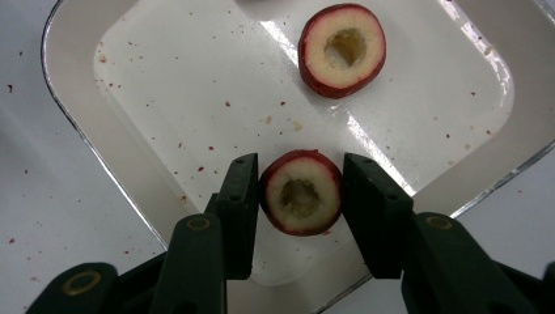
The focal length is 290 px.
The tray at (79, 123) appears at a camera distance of 10.8 centimetres.
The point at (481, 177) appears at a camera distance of 9.7 centimetres.
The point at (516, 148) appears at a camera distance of 9.6 centimetres.
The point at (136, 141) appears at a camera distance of 12.2 centimetres.
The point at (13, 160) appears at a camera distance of 13.2 centimetres.
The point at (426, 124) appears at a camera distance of 10.9 centimetres.
